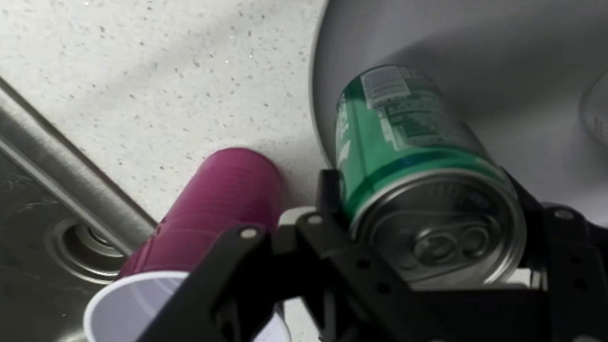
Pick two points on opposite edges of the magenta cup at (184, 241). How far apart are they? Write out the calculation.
Real span ≈ 13.3 cm
Opposite edges: (84, 326), (274, 165)
Span in the image = √((274 - 84)² + (326 - 165)²) = 249 px
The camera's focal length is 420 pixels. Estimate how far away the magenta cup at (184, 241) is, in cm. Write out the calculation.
Depth = focal length × real span / span in the image = 420 × 13.3 / 249 = 22.4 cm
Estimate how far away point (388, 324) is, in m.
0.075
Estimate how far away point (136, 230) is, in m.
0.317
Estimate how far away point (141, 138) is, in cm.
27.2
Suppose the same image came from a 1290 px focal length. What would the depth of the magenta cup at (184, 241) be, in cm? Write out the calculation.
Depth = focal length × real span / span in the image = 1290 × 13.3 / 249 = 68.9 cm
